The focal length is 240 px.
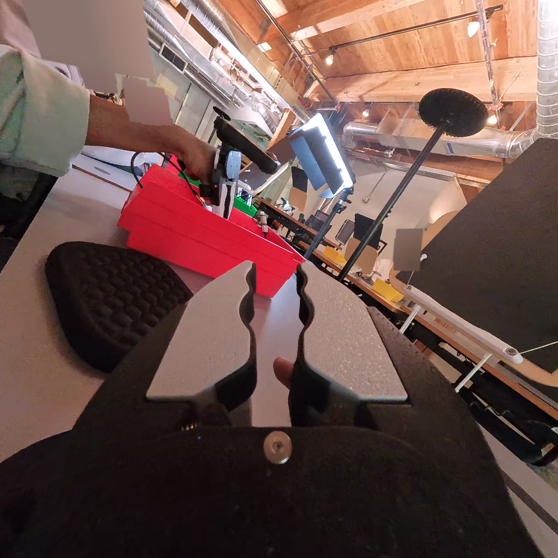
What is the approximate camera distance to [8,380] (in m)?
0.135

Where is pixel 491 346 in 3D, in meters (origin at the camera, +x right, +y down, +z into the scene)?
(0.355, 0.113, 0.408)

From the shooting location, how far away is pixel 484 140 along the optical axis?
9.160 feet

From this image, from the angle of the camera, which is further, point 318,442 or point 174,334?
point 174,334

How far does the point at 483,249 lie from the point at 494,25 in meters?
3.525

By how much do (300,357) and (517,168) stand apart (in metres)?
0.735

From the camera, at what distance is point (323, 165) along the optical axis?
858 millimetres

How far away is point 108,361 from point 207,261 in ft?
0.769

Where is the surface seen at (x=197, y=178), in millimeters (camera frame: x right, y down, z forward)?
(-152, -188, 455)

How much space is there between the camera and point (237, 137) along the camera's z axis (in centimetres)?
40.9

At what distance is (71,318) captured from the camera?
179mm

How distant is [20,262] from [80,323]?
0.347 ft

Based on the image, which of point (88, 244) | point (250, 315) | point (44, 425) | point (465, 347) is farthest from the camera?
point (465, 347)

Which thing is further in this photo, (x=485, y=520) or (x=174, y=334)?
(x=174, y=334)

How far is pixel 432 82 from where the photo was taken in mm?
3157

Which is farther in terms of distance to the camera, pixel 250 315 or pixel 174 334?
pixel 250 315

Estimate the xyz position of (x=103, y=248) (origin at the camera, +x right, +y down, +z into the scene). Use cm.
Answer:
(-19.8, -3.4, 27.3)

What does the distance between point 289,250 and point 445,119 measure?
1723 mm

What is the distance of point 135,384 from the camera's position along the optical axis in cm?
6.5

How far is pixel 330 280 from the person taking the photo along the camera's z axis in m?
0.110

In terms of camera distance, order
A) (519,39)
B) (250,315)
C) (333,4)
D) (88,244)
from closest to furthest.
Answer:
(250,315), (88,244), (519,39), (333,4)

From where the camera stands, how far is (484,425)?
139.8 centimetres

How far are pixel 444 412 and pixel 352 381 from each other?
22mm
